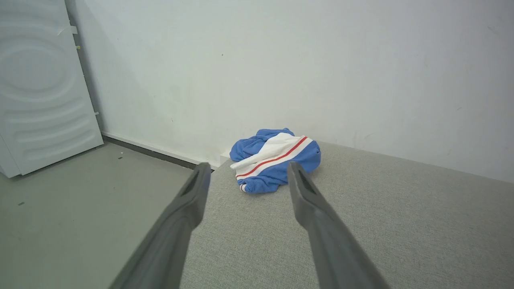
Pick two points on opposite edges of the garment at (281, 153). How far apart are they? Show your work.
True size ≈ 15.4 cm
Edges: (236, 176), (310, 139)
Size in the image = √((310 − 236)² + (176 − 139)²) = 83 px
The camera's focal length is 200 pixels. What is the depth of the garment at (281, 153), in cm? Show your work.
Distance = focal length × true size / size in the image = 200 × 15.4 / 83 = 37.1 cm
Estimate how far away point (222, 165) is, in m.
0.46
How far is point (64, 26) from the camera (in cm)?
91.9
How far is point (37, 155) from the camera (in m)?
0.97
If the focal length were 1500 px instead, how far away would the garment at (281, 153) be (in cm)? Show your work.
Distance = focal length × true size / size in the image = 1500 × 15.4 / 83 = 278.3 cm
